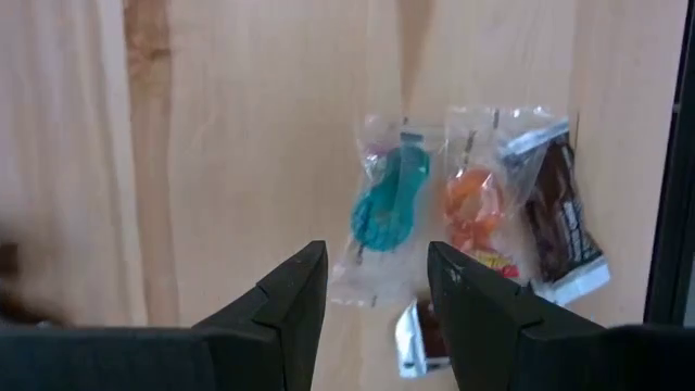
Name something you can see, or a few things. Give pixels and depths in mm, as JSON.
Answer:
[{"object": "orange candy", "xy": [476, 213], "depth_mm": 147}, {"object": "dark brown candy", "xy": [559, 217], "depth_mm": 148}, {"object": "teal candy", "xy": [388, 201], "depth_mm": 142}]

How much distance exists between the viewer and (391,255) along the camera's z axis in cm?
14.7

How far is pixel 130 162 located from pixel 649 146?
21.8 cm

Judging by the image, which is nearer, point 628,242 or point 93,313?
point 93,313

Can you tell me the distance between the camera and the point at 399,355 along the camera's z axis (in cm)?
14.5

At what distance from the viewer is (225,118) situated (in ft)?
0.43

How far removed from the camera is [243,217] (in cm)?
13.9

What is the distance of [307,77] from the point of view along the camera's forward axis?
0.13 metres

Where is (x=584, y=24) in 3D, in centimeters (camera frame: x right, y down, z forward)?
(9.7, -7.2, 14.3)

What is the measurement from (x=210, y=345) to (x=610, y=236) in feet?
0.60

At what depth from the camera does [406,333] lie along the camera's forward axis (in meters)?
0.15

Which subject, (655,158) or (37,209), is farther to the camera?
(655,158)

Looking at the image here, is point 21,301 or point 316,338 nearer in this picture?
point 316,338

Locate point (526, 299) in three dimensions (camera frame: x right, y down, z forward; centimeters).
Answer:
(3.5, 2.0, 6.9)

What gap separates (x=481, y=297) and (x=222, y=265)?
0.10m

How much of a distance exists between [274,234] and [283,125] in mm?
43

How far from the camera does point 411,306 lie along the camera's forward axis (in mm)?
146

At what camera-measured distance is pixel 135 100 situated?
12.7cm
